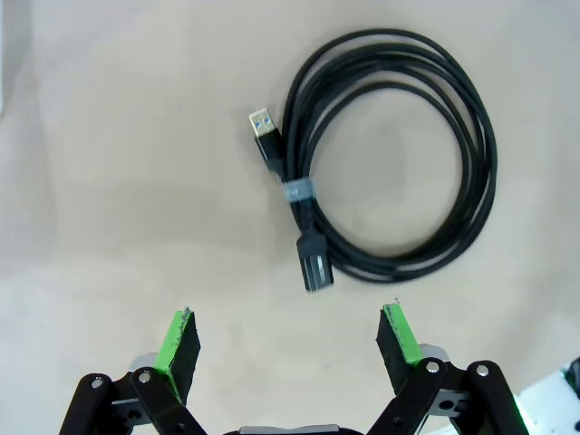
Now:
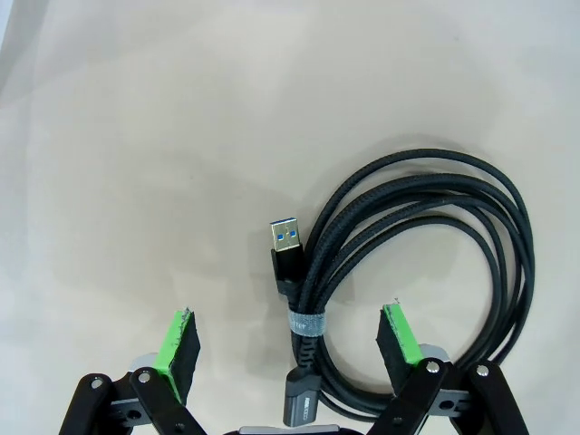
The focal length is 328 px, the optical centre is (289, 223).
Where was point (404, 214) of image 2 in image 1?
[356, 84]
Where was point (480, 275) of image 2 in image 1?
[439, 126]
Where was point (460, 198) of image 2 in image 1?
[399, 63]
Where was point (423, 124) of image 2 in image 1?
[350, 15]
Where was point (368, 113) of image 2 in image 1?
[304, 17]
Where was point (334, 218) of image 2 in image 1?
[297, 96]
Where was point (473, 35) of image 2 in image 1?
out of view
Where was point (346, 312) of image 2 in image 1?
[330, 175]
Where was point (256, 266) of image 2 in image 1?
[247, 151]
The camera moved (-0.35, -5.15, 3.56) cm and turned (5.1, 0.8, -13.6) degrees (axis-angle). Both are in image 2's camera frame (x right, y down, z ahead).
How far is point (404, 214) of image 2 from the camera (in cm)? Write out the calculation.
In image 1: (356, 84)
Lens distortion: too large to triangulate
Depth by eye: about 15.0 cm
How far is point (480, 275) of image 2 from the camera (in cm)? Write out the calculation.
In image 1: (439, 126)
Lens distortion: too large to triangulate
Depth by eye: about 16.6 cm
